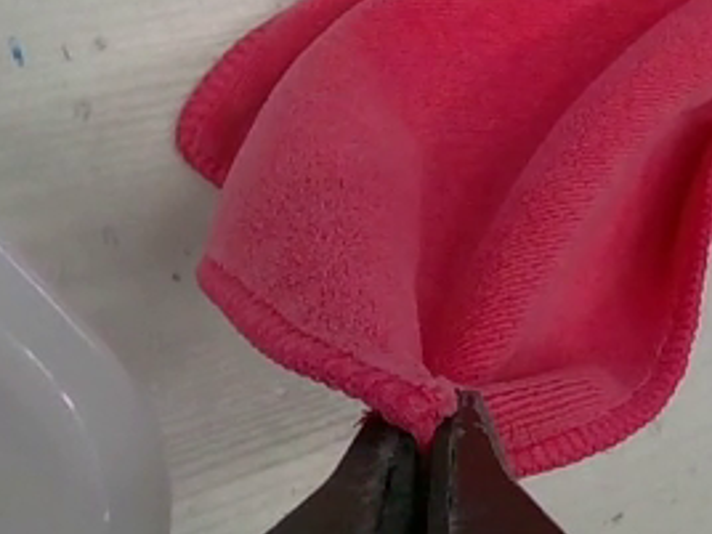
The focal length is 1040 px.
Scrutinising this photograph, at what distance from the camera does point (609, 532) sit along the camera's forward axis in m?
0.299

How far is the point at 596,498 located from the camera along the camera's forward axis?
297mm

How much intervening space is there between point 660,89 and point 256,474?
0.461 feet

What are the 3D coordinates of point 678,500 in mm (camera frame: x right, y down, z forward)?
(97, 71, 305)

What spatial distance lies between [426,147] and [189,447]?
94 mm

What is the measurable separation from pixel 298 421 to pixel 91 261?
6.5 cm

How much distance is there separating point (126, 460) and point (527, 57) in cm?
14.2

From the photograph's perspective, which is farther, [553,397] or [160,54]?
[160,54]

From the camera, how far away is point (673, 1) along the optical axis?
27.7 cm

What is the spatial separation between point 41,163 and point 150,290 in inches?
1.53

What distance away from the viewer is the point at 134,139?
0.844ft

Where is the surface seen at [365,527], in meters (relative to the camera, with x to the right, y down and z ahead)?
(0.001, 0.023, 0.094)

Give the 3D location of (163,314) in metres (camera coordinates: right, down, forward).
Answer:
(-0.046, 0.011, 0.261)

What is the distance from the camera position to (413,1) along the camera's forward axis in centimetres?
25.4

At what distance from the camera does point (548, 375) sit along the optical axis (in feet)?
0.753

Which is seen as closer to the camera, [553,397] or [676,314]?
[553,397]

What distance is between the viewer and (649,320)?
254 millimetres

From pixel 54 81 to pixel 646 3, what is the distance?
0.506 feet

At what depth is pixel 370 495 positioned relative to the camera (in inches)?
3.99

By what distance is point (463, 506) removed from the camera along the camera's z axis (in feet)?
0.321
